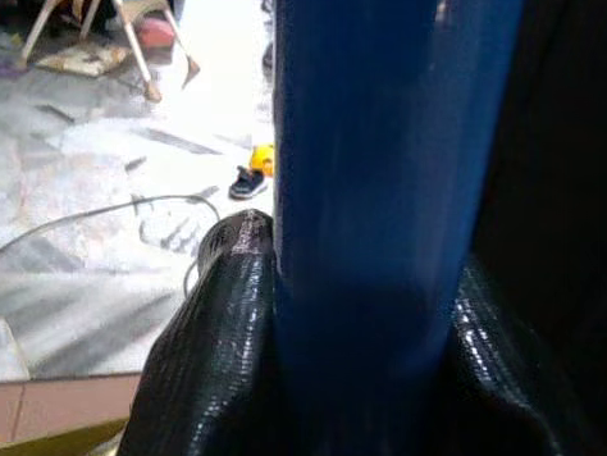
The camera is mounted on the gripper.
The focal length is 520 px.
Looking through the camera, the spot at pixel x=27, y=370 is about 99.9 cm away.
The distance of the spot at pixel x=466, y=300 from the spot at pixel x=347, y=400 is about 1.9 cm.
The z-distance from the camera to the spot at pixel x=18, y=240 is 129.7 cm.
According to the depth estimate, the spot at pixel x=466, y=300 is 6.6 cm from the camera.
